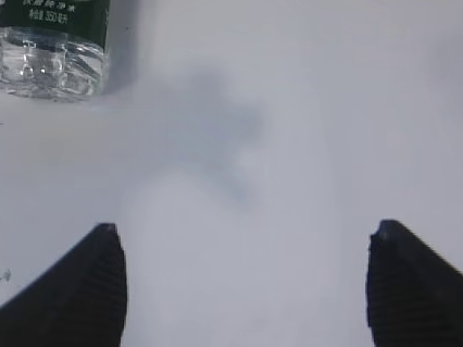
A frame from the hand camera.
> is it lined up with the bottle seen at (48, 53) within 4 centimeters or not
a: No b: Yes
a
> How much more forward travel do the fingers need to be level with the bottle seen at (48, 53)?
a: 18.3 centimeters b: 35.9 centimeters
a
